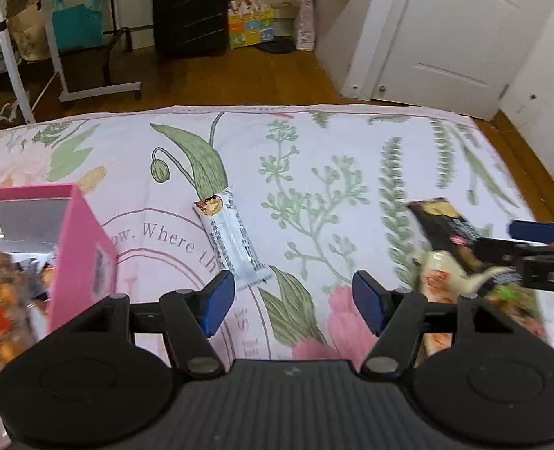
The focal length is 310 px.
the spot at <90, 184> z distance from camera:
318 mm.
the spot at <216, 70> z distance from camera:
1273 mm.
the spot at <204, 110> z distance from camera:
434 mm.
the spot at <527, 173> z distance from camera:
1178 mm.
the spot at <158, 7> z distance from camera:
1035 mm.
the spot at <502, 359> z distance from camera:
52 mm.
